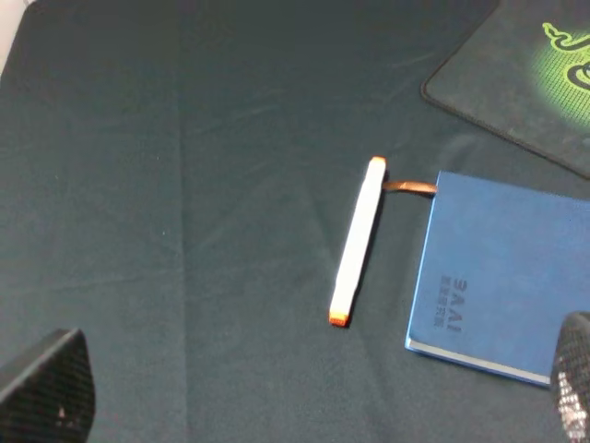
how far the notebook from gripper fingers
approximately 31.7 centimetres

